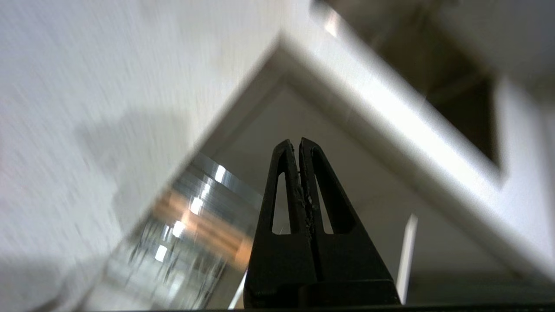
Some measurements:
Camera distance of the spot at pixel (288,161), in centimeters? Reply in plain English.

The spot at pixel (288,161) appears at a camera distance of 11.6 cm.

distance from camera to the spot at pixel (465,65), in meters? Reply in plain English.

In this image, the depth of the spot at pixel (465,65) is roughly 0.771 m.

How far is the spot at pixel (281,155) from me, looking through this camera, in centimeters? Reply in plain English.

In this image, the depth of the spot at pixel (281,155) is roughly 11.9 cm.

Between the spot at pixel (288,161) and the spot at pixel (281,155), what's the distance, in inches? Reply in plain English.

Going straight from the spot at pixel (288,161) to the spot at pixel (281,155) covers 0.2 in.

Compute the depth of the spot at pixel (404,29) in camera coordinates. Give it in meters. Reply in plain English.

The depth of the spot at pixel (404,29) is 0.771 m.

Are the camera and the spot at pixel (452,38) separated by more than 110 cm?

nope

